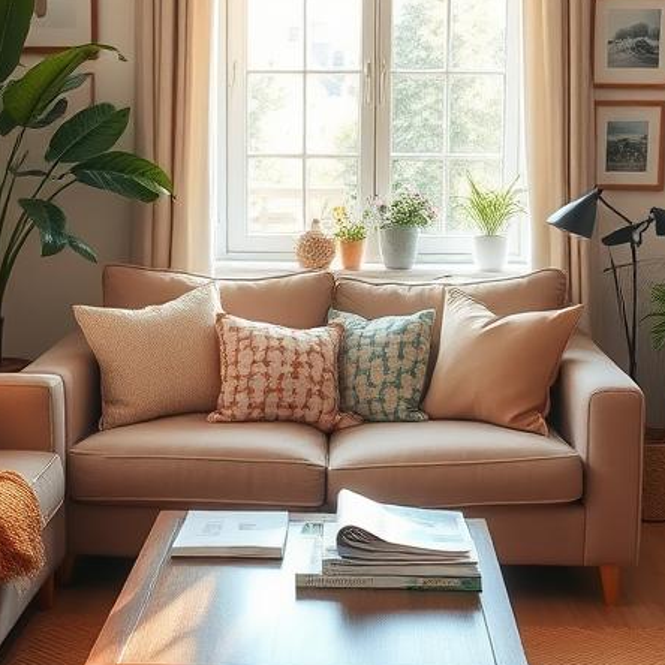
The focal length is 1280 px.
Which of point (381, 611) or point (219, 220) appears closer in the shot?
point (381, 611)

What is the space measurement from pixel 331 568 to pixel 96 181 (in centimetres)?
198

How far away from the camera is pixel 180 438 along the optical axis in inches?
148

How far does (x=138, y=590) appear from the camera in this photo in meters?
2.75

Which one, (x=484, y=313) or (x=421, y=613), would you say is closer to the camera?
(x=421, y=613)

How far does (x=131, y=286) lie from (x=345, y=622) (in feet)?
6.48

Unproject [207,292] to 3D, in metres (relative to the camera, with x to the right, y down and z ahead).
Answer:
(-0.41, -0.13, 4.19)

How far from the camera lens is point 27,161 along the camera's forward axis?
4727 millimetres

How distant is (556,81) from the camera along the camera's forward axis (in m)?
4.60

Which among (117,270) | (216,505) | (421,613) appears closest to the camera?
(421,613)

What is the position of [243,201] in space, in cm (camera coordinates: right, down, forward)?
(-35, -51, 493)

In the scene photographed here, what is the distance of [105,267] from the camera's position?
4.45 meters

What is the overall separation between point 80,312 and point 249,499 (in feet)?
2.81

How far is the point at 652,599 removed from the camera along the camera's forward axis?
3.79 metres

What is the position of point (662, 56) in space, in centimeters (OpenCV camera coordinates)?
(121, -102, 471)

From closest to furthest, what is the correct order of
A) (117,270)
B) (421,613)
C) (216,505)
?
(421,613) < (216,505) < (117,270)

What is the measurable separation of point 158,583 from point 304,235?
208cm

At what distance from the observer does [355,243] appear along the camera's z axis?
4.71 meters

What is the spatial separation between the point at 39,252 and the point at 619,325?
7.17 ft

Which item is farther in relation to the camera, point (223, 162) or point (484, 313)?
point (223, 162)

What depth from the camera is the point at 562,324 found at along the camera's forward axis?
3916 millimetres

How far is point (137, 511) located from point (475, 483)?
97 centimetres

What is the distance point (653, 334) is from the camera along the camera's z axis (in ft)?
15.4
